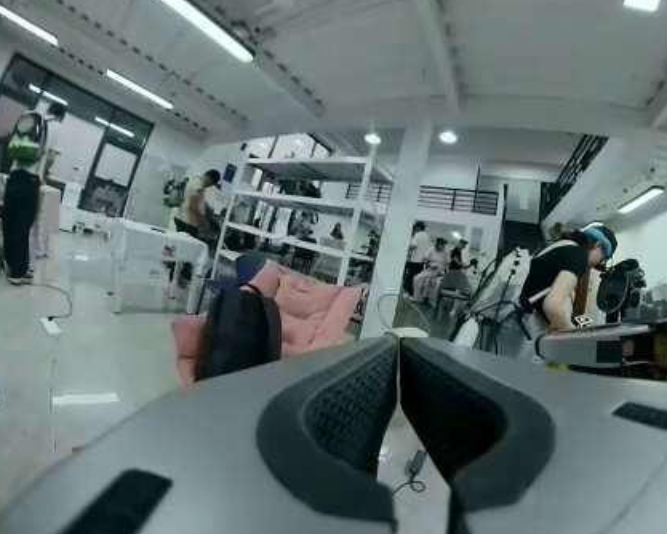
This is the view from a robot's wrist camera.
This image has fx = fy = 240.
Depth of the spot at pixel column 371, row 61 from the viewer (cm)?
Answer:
187.6 cm.
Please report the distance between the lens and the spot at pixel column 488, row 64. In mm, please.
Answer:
1347 mm.
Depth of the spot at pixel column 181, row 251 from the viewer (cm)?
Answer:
233.9 cm.
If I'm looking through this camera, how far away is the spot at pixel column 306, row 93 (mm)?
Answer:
2744 mm.
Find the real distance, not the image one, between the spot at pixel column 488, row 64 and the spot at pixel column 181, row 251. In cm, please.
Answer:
339.0 cm.
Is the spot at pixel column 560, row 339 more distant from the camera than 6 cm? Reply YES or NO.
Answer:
YES.
